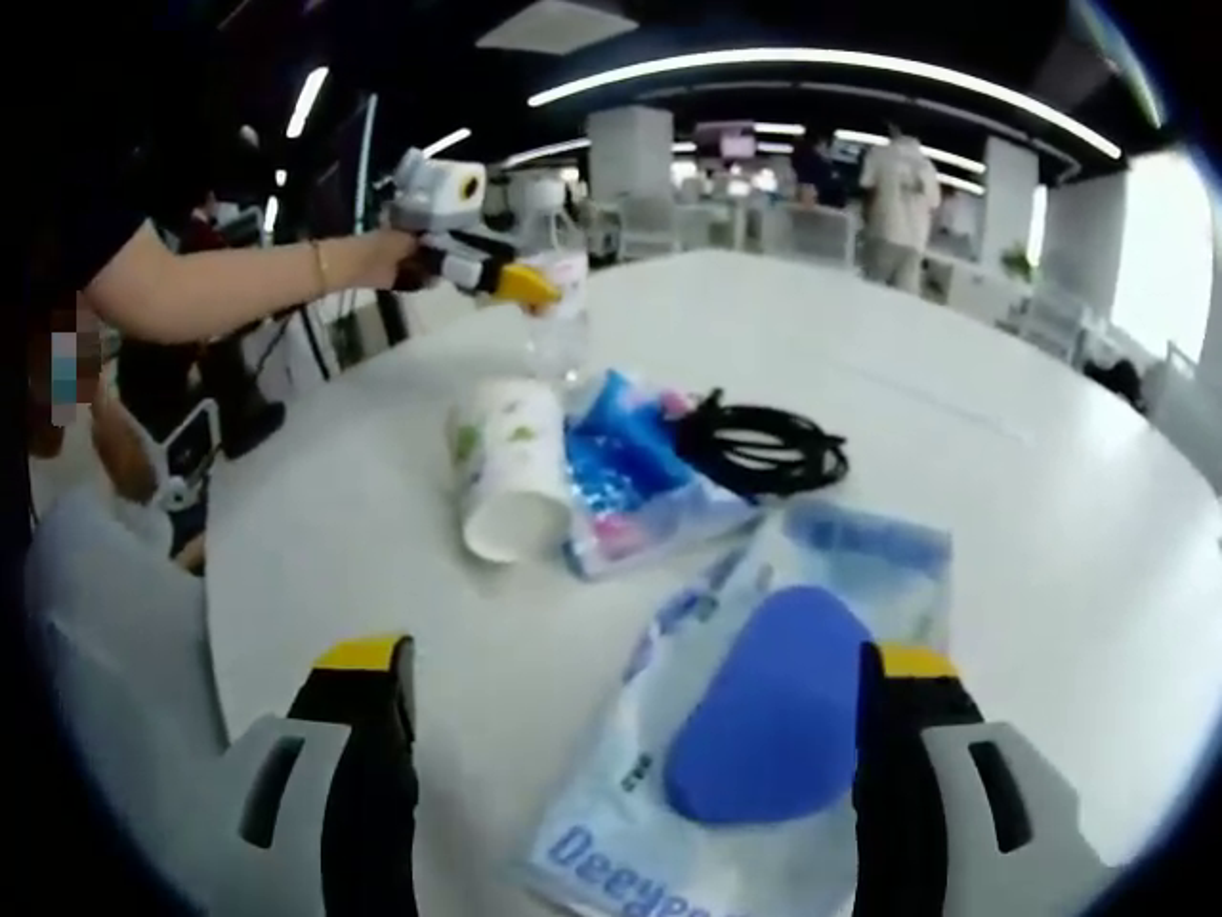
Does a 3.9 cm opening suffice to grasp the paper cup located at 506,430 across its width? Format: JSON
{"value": false}

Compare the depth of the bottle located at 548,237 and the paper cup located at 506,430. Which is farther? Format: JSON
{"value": "bottle"}

